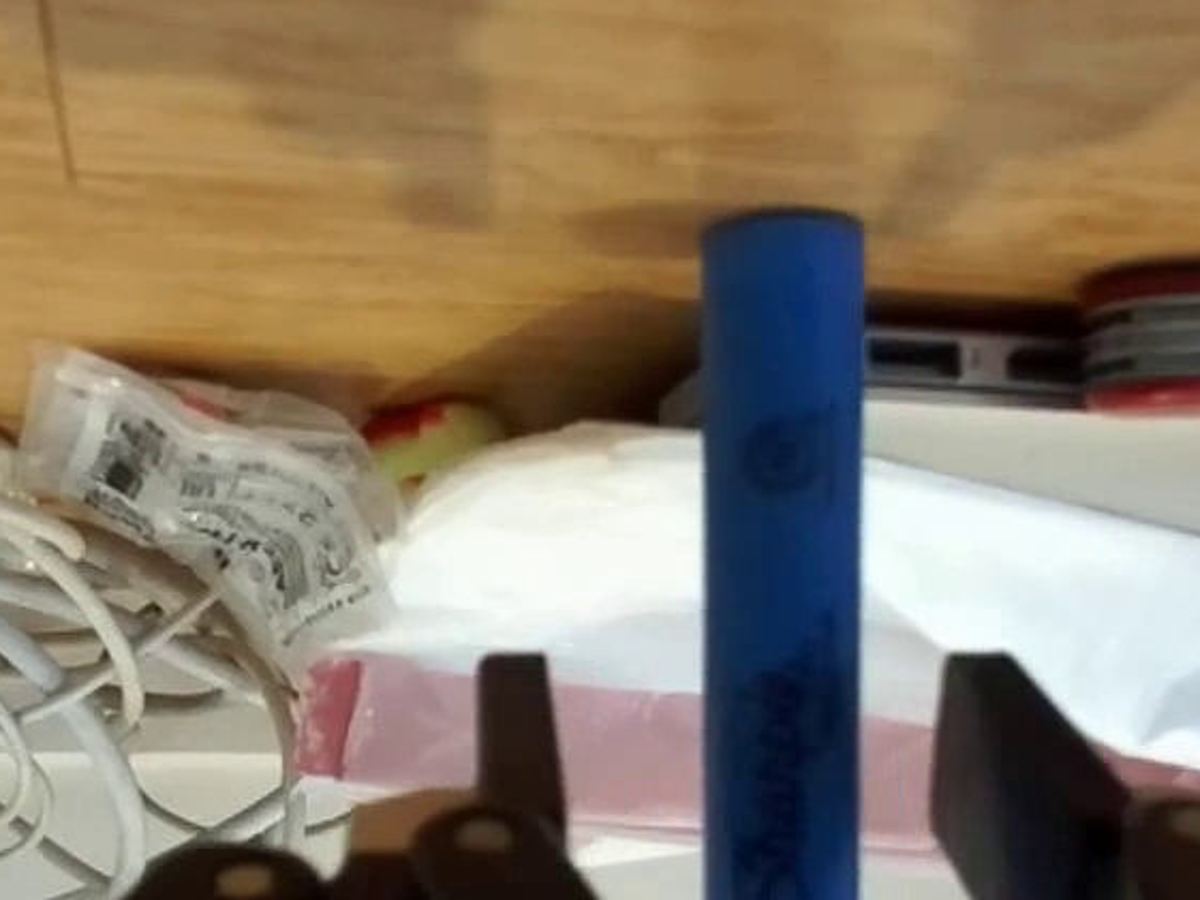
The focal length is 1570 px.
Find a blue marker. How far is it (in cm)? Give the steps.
Pixel: (781, 255)
Endpoints: (704, 655), (858, 655)
Span in pixels = 858 - 704 = 154 px
Actual span ≈ 1.6 cm
Distance from the camera = focal length × actual span / span in pixels = 1570 × 1.6 / 154 = 16.3 cm
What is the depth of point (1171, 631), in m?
0.28
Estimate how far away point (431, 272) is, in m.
0.19
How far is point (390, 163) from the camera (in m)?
0.15
